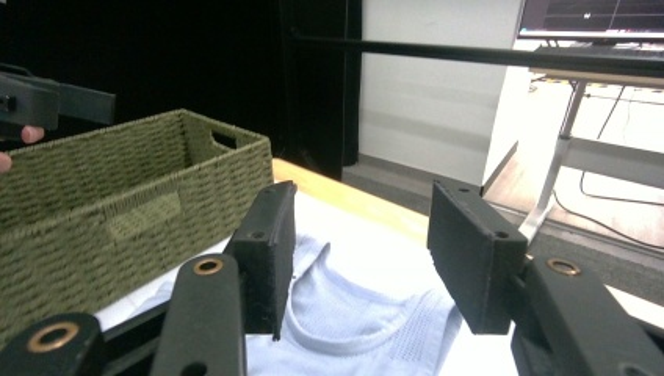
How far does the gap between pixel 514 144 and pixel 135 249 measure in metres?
2.286

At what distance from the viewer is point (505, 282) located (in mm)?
72

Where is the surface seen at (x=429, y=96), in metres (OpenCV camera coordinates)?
(0.495, -0.456, 1.707)

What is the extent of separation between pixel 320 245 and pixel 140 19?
1090 millimetres

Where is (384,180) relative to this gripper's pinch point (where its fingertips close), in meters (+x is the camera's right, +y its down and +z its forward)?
(0.296, -0.042, 1.844)

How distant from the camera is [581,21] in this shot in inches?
51.19

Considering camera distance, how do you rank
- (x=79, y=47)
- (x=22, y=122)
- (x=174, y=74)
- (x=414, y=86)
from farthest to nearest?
(x=414, y=86), (x=174, y=74), (x=79, y=47), (x=22, y=122)

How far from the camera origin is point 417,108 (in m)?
1.773

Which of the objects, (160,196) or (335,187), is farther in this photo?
(335,187)

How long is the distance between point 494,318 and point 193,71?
4.715 ft

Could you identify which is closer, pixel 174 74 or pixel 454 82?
pixel 174 74

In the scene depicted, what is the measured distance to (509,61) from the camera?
0.933 meters

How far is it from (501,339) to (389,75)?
1.646 metres

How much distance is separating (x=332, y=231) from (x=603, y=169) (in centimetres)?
147.5

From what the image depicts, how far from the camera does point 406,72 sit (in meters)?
1.732

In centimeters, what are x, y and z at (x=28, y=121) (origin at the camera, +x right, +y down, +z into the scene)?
(-17.4, -3.8, 19.5)

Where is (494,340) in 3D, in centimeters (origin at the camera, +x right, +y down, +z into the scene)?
(16.1, 15.2, 33.5)

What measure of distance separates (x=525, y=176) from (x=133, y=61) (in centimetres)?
202.2

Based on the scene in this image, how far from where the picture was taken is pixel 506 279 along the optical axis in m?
0.072

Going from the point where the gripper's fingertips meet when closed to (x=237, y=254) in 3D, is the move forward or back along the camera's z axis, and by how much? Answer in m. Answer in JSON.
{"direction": "back", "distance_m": 0.042}

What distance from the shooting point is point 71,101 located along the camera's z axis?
25.8cm

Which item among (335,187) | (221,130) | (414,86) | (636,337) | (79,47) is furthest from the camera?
(414,86)

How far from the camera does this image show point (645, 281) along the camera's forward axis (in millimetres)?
1276

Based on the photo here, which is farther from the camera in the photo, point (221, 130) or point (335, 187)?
point (335, 187)

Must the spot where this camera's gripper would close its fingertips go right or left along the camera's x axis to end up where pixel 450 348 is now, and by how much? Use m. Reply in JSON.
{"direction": "right", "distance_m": 0.107}

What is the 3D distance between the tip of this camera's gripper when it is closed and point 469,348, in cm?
29.1

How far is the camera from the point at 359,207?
58.6 cm
